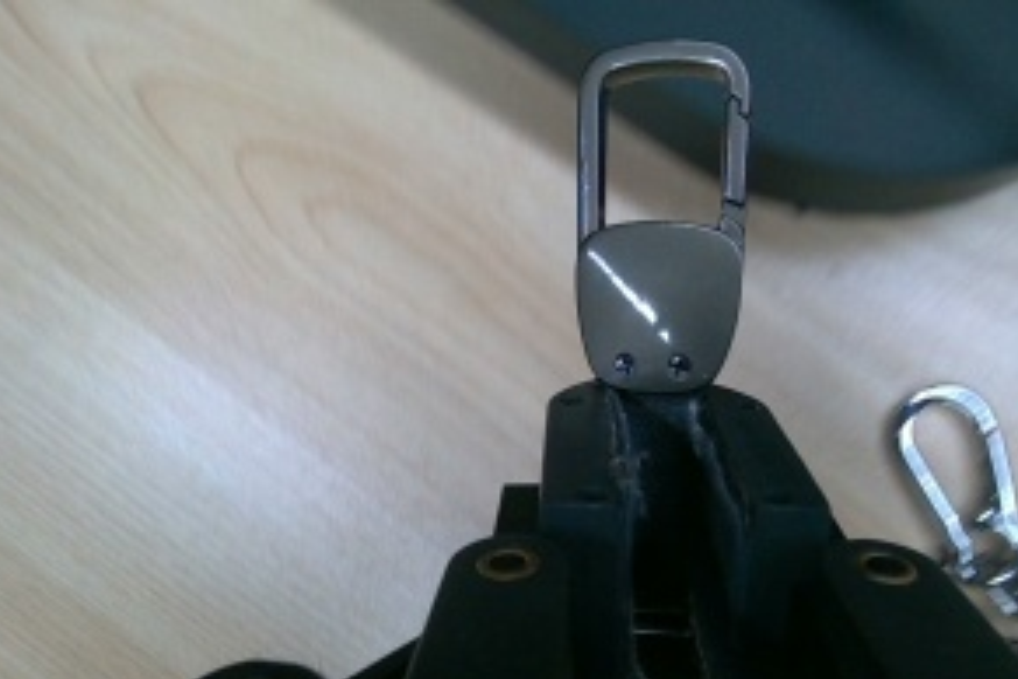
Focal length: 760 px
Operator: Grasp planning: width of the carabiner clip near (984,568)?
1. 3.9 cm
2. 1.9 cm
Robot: 2.
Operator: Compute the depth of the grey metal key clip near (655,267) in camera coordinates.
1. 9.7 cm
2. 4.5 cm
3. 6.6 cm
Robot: 1.
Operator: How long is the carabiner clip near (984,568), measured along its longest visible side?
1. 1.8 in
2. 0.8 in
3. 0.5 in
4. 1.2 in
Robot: 1.
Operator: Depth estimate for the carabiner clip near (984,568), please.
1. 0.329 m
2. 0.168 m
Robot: 2.
